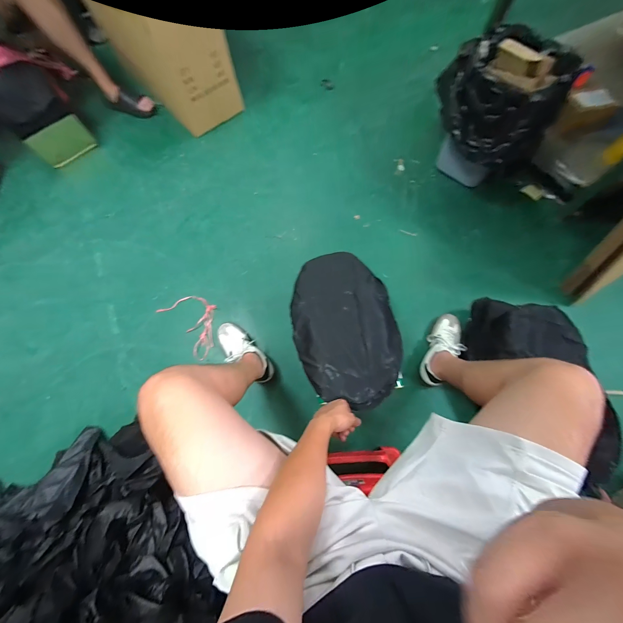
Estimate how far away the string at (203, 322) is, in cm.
103.1
